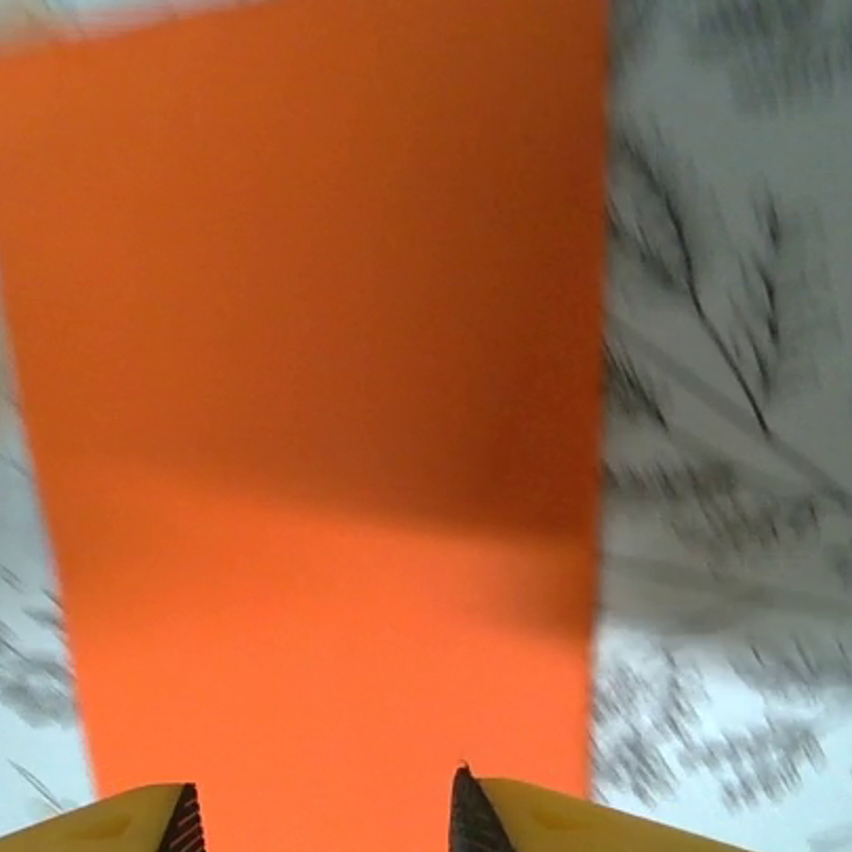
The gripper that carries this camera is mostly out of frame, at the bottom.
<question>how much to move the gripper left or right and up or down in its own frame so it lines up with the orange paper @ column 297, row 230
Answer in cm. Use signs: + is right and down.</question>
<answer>(-0.4, -5.8)</answer>
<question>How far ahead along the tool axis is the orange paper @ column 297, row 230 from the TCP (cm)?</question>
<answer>4.9</answer>
